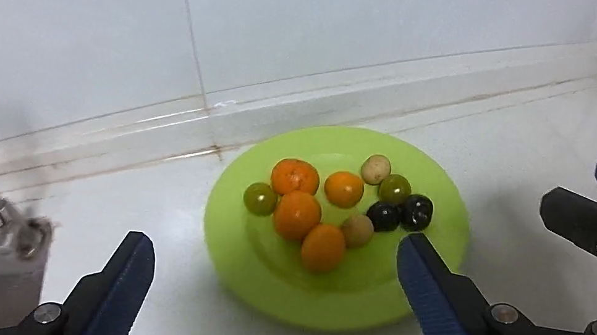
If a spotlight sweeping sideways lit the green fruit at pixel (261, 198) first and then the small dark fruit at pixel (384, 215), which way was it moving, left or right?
Right
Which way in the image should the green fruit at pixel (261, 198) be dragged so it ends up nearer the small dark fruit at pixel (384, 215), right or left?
Right
